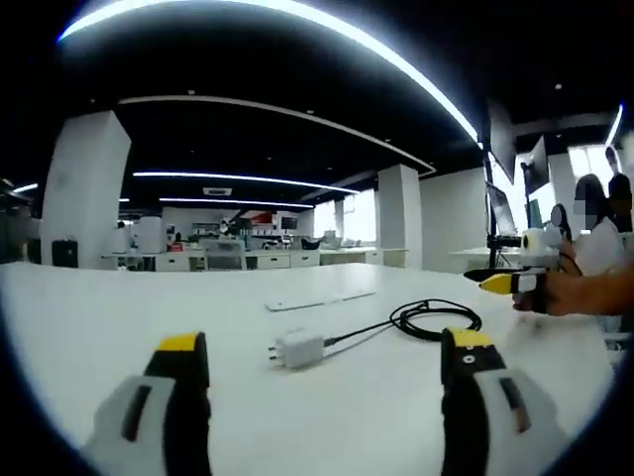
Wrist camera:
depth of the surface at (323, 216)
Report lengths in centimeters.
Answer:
Its depth is about 613.7 cm.
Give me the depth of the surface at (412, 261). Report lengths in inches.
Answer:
Roughly 174.7 in from the viewpoint.
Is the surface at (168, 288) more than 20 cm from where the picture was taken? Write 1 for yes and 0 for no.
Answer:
1
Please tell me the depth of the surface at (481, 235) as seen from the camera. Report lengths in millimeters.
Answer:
Roughly 3885 mm.
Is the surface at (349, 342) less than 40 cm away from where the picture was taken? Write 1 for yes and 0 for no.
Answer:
1
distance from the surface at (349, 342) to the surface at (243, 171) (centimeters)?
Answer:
About 514.5 cm apart.
